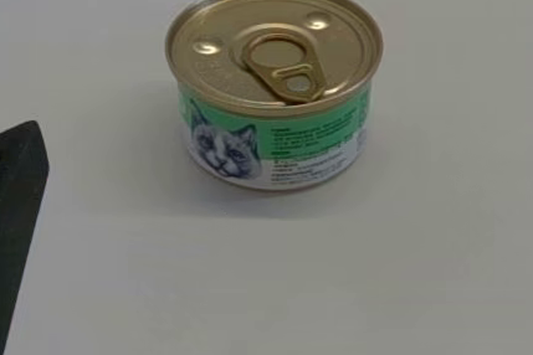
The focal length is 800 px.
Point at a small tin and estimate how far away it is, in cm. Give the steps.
Location: (272, 45)
Edge pixels: (179, 86), (369, 86)
Apparent size = 369 - 179 = 190 px
Real size ~ 5.4 cm
Depth = focal length * real size / apparent size = 800 * 5.4 / 190 = 22.7 cm
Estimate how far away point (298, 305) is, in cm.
21.5
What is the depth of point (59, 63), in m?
0.294
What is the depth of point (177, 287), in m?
0.219
